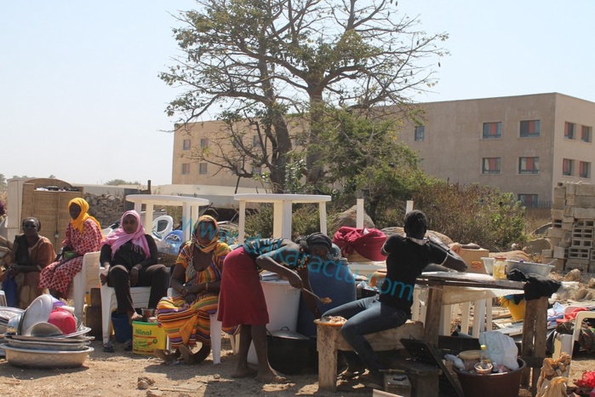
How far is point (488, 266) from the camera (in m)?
7.13
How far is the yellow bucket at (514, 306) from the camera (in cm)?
827.3
